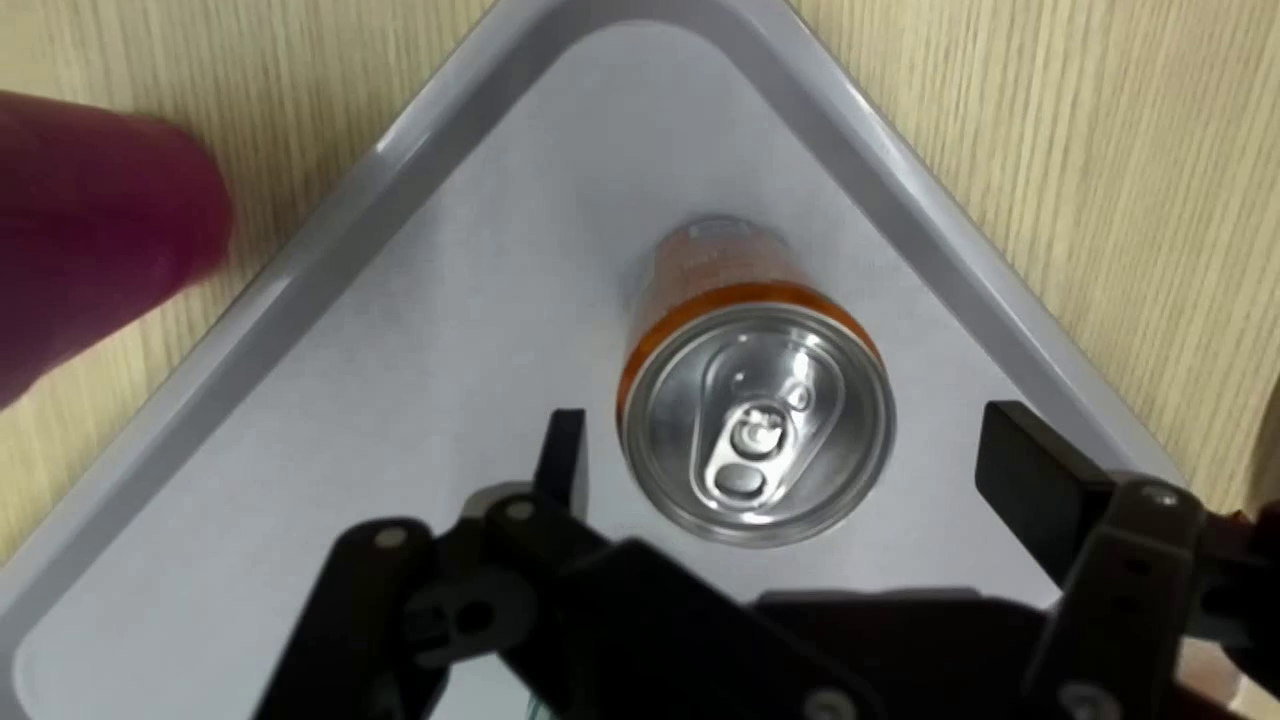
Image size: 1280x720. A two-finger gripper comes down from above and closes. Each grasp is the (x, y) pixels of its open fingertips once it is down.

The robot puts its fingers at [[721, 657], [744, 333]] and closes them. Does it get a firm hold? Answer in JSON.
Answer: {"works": false, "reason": "finger_hits_object"}

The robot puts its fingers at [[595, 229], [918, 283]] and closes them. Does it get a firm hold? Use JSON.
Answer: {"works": false, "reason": "slips"}

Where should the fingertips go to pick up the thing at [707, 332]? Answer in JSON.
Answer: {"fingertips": [[584, 432], [900, 323]]}

